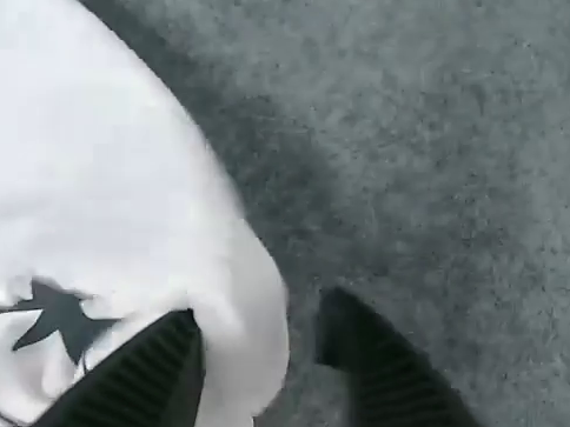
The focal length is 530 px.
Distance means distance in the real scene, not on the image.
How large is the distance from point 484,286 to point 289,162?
4.59 inches

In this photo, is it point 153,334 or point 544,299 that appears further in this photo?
point 544,299

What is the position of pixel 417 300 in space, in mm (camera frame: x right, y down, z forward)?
(64, 42, 261)

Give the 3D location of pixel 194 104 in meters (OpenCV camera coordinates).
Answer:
(-0.040, -0.048, 0.234)

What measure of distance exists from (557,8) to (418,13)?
3.14 inches

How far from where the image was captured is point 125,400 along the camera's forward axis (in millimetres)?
92

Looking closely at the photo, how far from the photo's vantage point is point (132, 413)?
9.0 cm

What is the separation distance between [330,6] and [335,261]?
0.395 feet

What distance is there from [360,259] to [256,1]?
0.421ft

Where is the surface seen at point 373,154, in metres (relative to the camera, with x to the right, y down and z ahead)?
(0.042, -0.028, 0.257)

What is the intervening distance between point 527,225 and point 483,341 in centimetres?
6.3

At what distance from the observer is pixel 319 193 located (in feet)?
0.82

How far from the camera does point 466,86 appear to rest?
0.27 meters

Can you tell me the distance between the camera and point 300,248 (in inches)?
9.66

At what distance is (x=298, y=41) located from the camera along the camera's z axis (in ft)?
0.82

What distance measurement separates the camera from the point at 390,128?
26.0 centimetres

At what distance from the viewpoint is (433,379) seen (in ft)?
0.33

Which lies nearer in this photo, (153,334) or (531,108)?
(153,334)

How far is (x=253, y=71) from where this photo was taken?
24.3 centimetres

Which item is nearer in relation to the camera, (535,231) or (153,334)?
(153,334)
